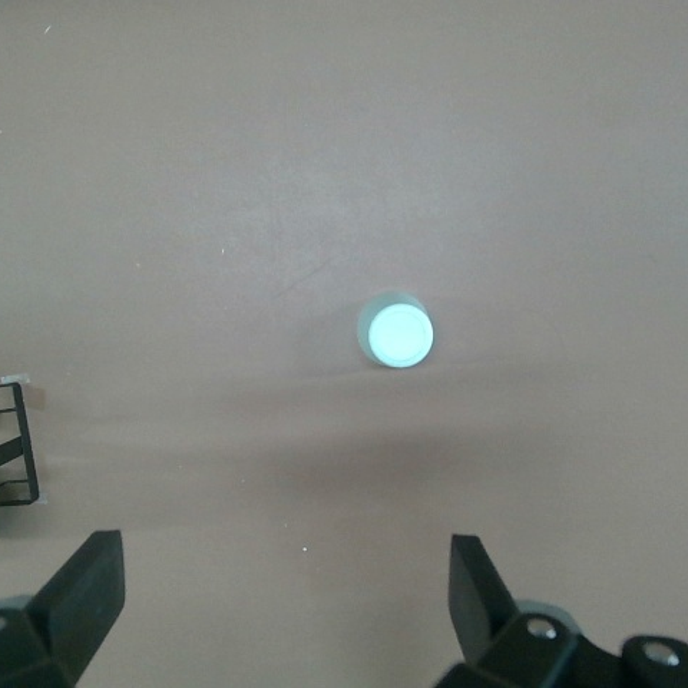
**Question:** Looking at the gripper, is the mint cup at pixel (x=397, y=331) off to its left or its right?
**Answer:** Right

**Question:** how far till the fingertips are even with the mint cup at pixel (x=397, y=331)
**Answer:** About 322 millimeters

